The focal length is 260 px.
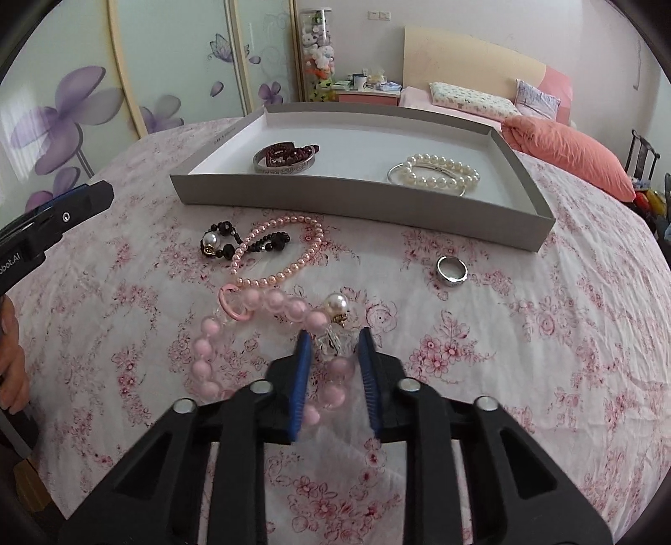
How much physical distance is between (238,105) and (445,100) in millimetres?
1279

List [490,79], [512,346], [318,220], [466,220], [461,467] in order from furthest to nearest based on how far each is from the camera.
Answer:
[490,79]
[318,220]
[466,220]
[512,346]
[461,467]

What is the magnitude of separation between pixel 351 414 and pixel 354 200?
0.431ft

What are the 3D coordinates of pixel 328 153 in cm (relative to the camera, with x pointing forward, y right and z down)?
(25.5, -0.7, -12.6)

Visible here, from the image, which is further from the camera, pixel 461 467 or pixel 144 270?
pixel 144 270

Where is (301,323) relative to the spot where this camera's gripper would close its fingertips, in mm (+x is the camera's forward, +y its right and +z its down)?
(6, -19, -9)

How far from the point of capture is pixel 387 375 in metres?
0.084

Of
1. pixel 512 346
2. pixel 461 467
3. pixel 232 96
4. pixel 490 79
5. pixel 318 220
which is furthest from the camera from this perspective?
pixel 490 79

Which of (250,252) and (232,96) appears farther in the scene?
(232,96)

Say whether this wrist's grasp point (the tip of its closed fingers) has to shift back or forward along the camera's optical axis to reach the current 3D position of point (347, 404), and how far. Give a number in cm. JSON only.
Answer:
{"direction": "back", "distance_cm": 2.2}

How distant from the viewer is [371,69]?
5.227 ft

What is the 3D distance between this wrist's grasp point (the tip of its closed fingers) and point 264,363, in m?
0.039

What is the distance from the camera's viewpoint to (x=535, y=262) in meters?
0.154

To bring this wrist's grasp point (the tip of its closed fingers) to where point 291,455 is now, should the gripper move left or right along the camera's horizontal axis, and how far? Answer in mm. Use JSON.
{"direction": "left", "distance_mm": 21}

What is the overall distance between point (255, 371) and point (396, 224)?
13.3 cm

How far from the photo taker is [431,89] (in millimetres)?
1387

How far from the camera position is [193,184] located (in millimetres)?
191

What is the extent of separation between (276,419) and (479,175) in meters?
0.249

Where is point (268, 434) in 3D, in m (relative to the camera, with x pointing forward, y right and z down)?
(0.062, -0.019, 0.047)

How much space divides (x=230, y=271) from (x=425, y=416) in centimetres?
14.2

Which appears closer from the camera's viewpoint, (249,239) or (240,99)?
(249,239)

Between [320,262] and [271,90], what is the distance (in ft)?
6.185

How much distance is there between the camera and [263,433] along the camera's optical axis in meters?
0.062

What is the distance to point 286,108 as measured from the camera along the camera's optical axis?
0.310 meters

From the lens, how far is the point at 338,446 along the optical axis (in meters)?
0.095

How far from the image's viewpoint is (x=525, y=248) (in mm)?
158

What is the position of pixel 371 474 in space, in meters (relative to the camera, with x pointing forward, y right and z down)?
(0.086, 0.016, 0.087)
